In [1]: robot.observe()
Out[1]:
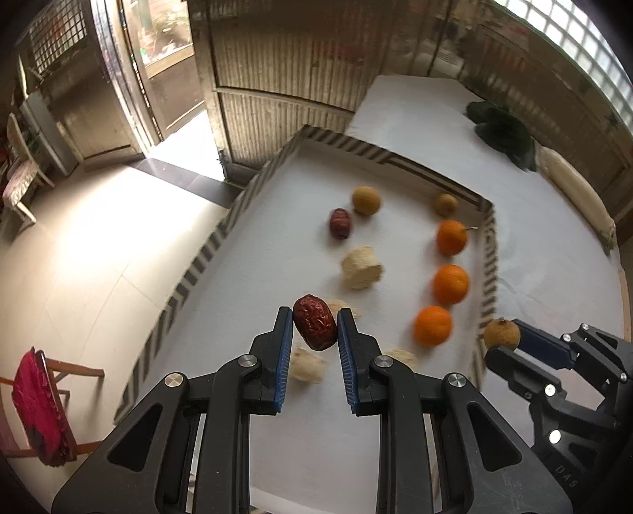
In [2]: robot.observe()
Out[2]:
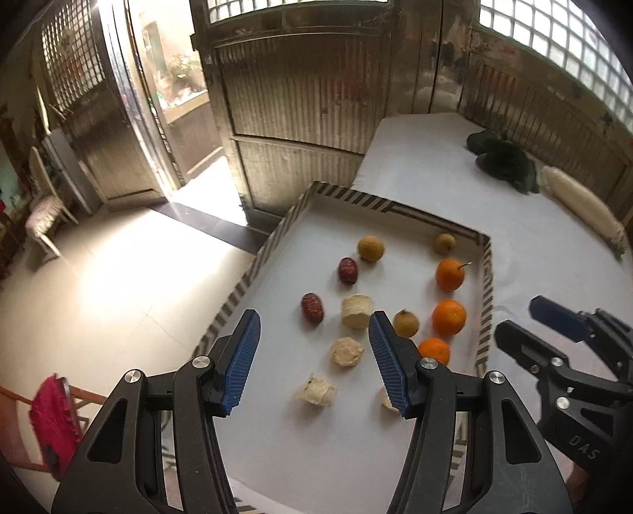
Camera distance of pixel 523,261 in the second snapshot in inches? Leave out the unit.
9.6
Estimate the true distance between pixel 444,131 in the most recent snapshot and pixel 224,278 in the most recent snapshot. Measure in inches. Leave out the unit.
44.8
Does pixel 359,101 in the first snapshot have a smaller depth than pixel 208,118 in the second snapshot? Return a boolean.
true
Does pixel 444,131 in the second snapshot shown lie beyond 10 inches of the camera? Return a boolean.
true
